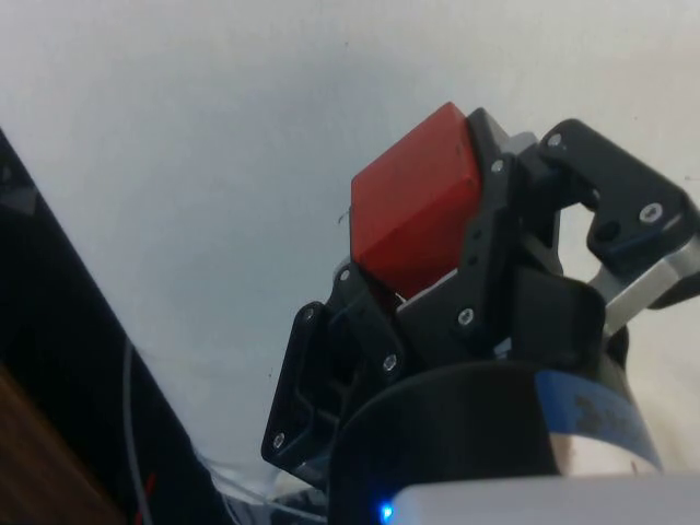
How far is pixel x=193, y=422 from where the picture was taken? 27.7 in
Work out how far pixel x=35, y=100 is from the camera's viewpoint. 17.5 in
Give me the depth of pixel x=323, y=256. 20.2 in
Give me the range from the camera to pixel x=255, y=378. 25.1 in
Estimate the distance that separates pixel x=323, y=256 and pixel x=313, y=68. 6.1 in
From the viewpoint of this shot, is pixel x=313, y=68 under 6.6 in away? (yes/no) no
